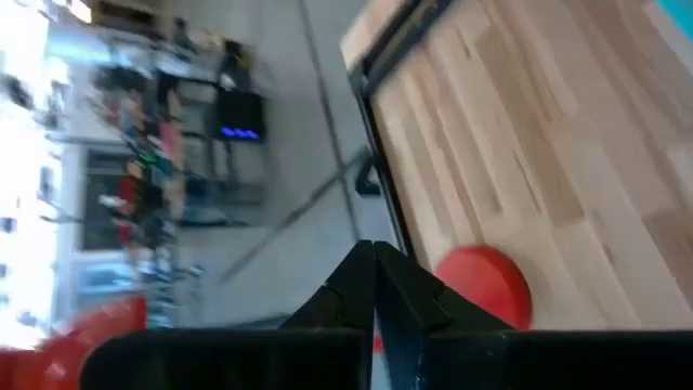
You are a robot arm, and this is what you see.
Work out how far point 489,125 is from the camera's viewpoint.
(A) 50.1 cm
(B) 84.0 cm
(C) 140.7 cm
(A) 50.1 cm

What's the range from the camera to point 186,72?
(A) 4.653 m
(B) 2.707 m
(A) 4.653 m

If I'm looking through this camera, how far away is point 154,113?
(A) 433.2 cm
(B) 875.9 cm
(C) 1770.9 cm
(A) 433.2 cm

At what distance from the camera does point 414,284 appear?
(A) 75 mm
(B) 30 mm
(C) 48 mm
(A) 75 mm

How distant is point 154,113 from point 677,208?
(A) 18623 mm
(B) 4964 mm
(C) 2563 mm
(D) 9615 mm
(B) 4964 mm

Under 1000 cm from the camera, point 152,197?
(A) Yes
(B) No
(A) Yes

